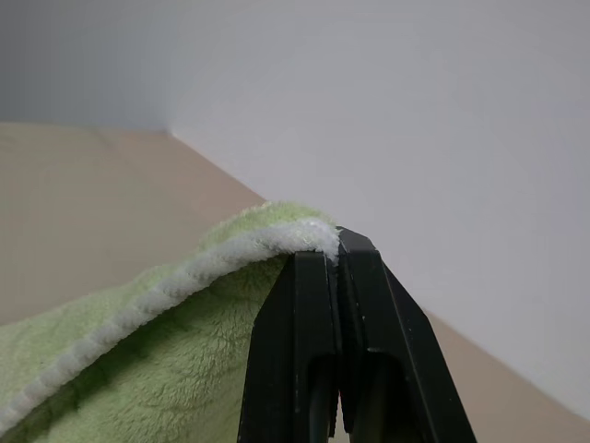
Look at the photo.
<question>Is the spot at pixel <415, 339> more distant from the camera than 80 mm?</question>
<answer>no</answer>
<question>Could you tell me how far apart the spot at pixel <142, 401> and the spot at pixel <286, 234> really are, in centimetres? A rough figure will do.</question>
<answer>That's roughly 6 cm.</answer>
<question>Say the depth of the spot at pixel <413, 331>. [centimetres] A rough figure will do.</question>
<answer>7 cm or so.</answer>
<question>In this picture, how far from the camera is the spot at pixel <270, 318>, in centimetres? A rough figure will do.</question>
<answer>Close to 7 cm.</answer>
